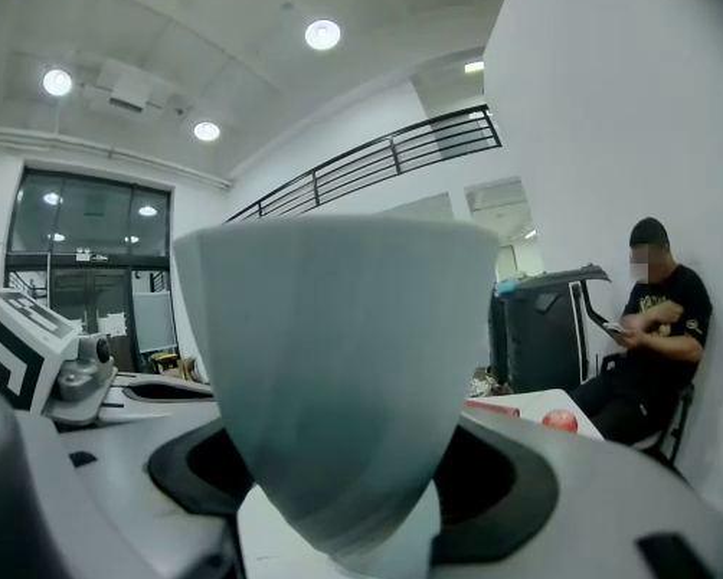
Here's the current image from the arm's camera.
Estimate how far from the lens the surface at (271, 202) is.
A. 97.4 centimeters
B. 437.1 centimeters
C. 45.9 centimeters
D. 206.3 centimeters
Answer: B. 437.1 centimeters
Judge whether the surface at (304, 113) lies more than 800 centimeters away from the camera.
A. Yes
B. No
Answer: B. No
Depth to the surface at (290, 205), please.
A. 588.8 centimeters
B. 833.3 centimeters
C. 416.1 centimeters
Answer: C. 416.1 centimeters
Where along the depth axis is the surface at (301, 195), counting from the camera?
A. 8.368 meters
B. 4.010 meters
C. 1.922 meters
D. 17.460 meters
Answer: B. 4.010 meters
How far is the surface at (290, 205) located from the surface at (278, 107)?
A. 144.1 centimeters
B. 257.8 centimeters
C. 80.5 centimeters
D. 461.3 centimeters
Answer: B. 257.8 centimeters
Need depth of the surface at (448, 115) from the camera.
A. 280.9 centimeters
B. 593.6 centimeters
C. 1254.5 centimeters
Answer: A. 280.9 centimeters
